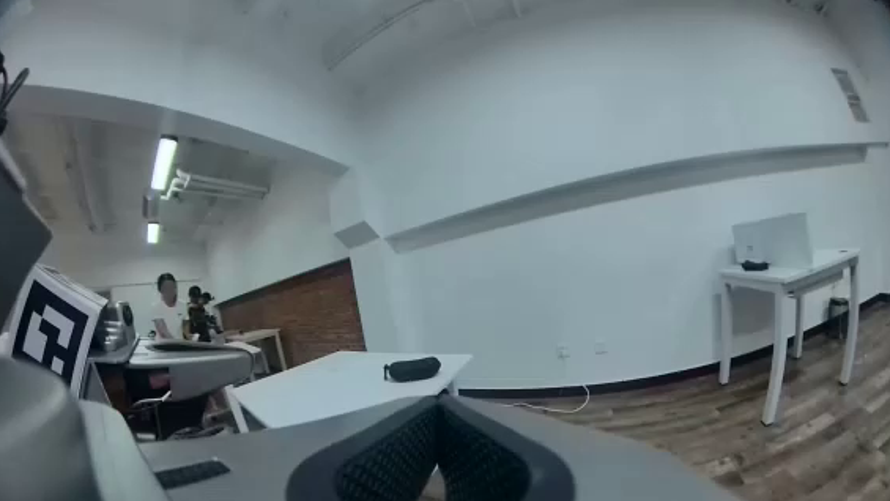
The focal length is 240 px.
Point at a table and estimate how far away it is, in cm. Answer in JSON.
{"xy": [318, 385], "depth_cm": 69.4}
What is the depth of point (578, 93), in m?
1.201
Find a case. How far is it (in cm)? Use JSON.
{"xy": [413, 372], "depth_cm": 67.0}
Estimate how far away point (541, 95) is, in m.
1.292
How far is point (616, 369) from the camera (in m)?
1.325
